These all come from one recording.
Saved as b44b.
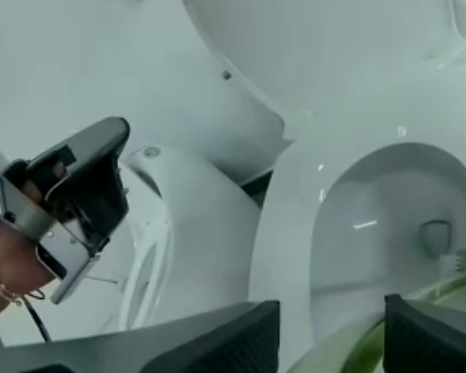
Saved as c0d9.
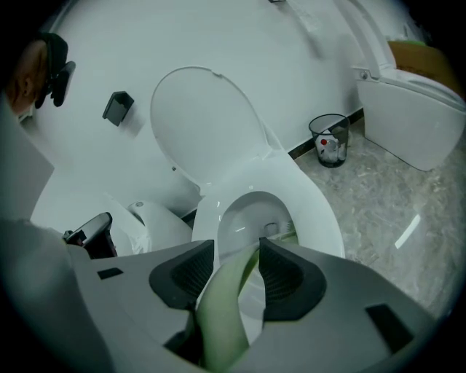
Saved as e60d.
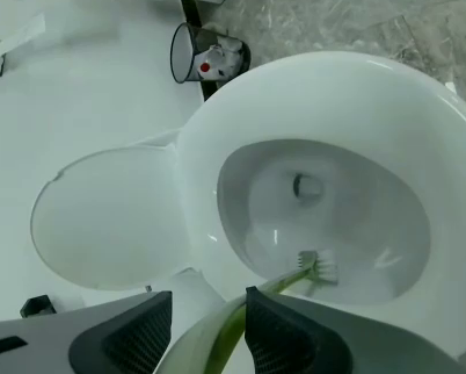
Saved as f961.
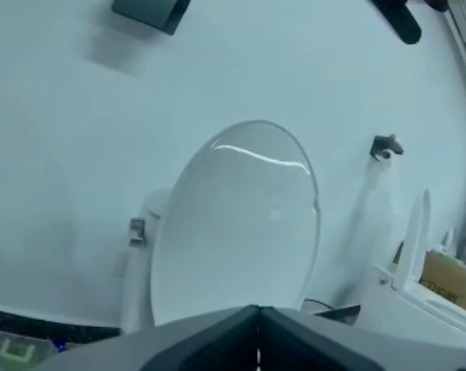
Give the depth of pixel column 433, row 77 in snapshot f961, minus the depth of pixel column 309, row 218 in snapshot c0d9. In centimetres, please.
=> 91.5 cm
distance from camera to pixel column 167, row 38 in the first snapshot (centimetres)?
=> 72.8 cm
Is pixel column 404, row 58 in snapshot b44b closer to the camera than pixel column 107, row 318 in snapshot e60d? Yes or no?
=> No
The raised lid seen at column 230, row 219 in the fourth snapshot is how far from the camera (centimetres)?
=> 37.3 cm
